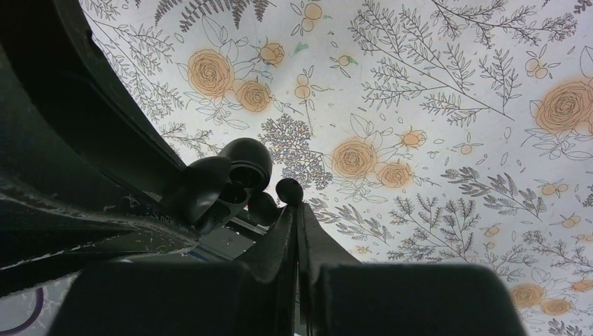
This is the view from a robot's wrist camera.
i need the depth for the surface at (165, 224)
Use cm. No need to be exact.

11 cm.

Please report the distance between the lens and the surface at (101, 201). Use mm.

82 mm.

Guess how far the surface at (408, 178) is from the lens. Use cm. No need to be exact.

28 cm.

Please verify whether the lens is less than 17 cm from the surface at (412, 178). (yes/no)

No.

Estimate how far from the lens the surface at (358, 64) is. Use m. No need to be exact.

0.24 m.

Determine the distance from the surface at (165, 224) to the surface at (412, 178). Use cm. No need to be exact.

23 cm.

